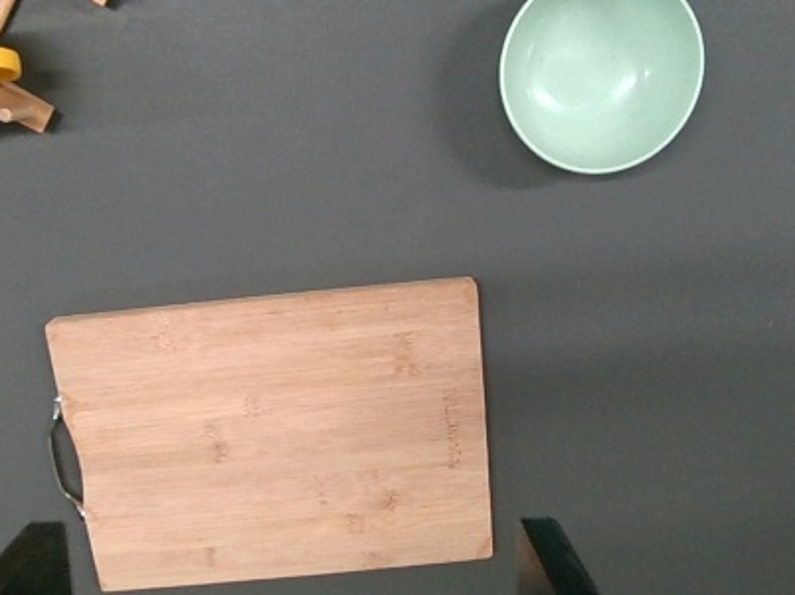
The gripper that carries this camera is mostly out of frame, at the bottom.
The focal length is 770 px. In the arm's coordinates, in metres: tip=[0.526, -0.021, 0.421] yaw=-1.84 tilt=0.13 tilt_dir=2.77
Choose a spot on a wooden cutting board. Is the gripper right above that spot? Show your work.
Wooden cutting board: at (295, 433)
Where the gripper would land: (336, 242)
Offset right in the picture ≈ -0.035 m
Offset up in the picture ≈ -0.150 m
Picture right, in the arm's axes = (cos(yaw), sin(yaw)) = (cos(-1.84), sin(-1.84)) = (-0.266, -0.964)
Picture up, in the arm's axes = (-sin(yaw), cos(yaw)) = (0.964, -0.266)
Move = offset right × picture right + offset up × picture up = -0.035 × (-0.266, -0.964) + (-0.150) × (0.964, -0.266) = (-0.135, 0.074) m
New position = tip + move = (0.526, -0.021) + (-0.135, 0.074) = (0.391, 0.053) m
Length of the move = √((-0.135)² + 0.074²) = 0.154 m
Lined up (within 0.02 m)? 0.154 ≥ 0.02, so no
